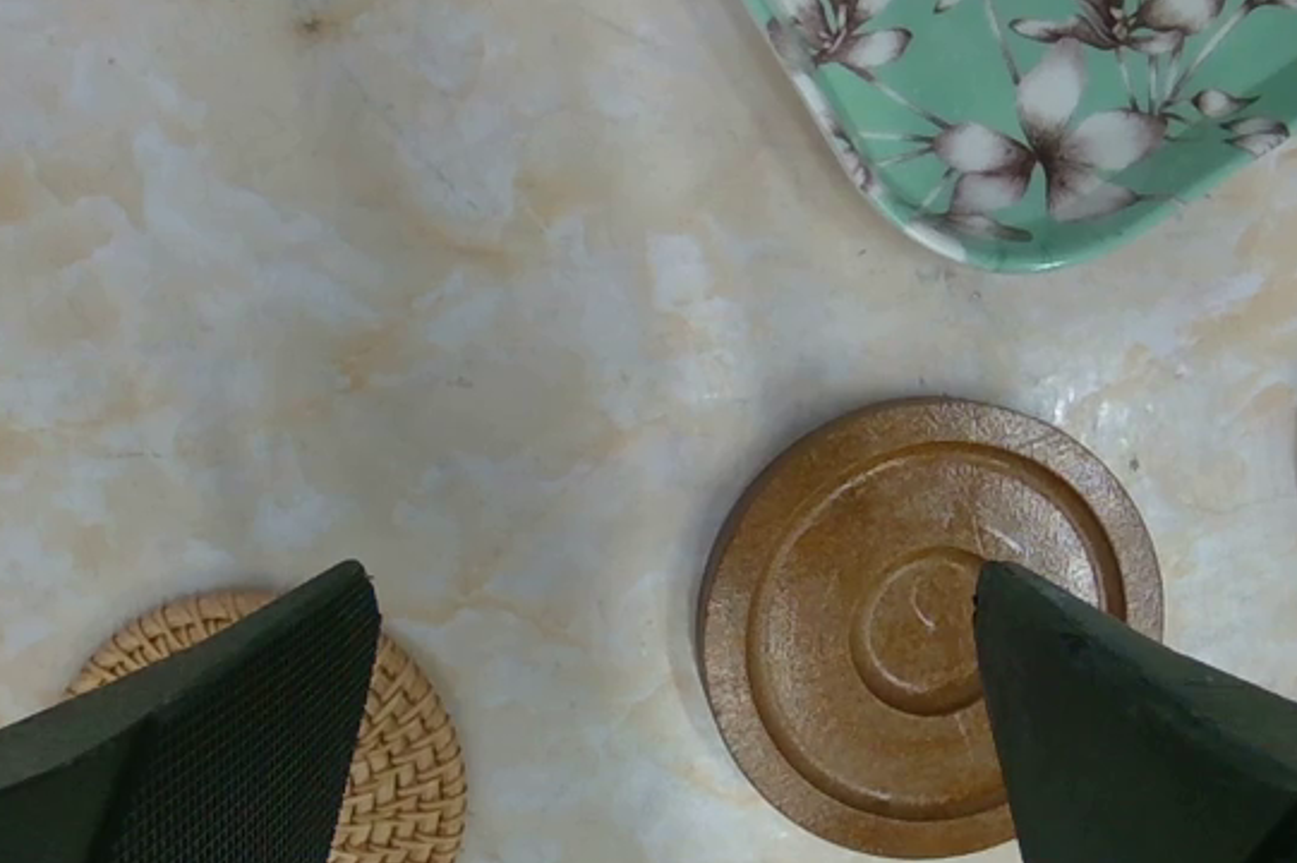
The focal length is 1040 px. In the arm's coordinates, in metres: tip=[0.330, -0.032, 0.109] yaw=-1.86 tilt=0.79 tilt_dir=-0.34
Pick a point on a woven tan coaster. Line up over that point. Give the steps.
Woven tan coaster: at (399, 833)
Spot straight below the gripper: (654, 508)
Gap right in the image: about -0.061 m
Gap up in the image: about -0.076 m
Image right, in the arm's axes = (cos(yaw), sin(yaw)) = (cos(-1.86), sin(-1.86)) = (-0.285, -0.958)
Image up, in the arm's axes = (-sin(yaw), cos(yaw)) = (0.958, -0.285)
Move = gap right * image right + gap up * image up = -0.061 * (-0.285, -0.958) + (-0.076) * (0.958, -0.285) = (-0.055, 0.080) m
Goal = tip + move = (0.330, -0.032) + (-0.055, 0.080) = (0.275, 0.048) m
Distance to move = sqrt((-0.055)^2 + 0.080^2) = 0.097 m
Lined up already (within 0.02 m)? 0.097 >= 0.02, so no
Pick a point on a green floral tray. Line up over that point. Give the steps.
Green floral tray: at (1056, 41)
Spot straight below the gripper: (654, 508)
Gap right in the image: about 0.089 m
Gap up in the image: about 0.105 m
Image right, in the arm's axes = (cos(yaw), sin(yaw)) = (cos(-1.86), sin(-1.86)) = (-0.285, -0.958)
Image up, in the arm's axes = (-sin(yaw), cos(yaw)) = (0.958, -0.285)
Move = gap right * image right + gap up * image up = 0.089 * (-0.285, -0.958) + 0.105 * (0.958, -0.285) = (0.075, -0.115) m
Goal = tip + move = (0.330, -0.032) + (0.075, -0.115) = (0.405, -0.147) m
Distance to move = sqrt(0.075^2 + (-0.115)^2) = 0.137 m
Lined up already (within 0.02 m)? 0.137 >= 0.02, so no
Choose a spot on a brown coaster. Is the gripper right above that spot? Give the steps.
Brown coaster: at (936, 485)
Spot straight below the gripper: (654, 508)
Gap right in the image: about 0.064 m
Gap up in the image: about 0.006 m
Image right, in the arm's axes = (cos(yaw), sin(yaw)) = (cos(-1.86), sin(-1.86)) = (-0.285, -0.958)
Image up, in the arm's axes = (-sin(yaw), cos(yaw)) = (0.958, -0.285)
Move = gap right * image right + gap up * image up = 0.064 * (-0.285, -0.958) + 0.006 * (0.958, -0.285) = (-0.012, -0.063) m
Goal = tip + move = (0.330, -0.032) + (-0.012, -0.063) = (0.318, -0.095) m
Distance to move = sqrt((-0.012)^2 + (-0.063)^2) = 0.064 m
Lined up (within 0.02 m)? 0.064 >= 0.02, so no
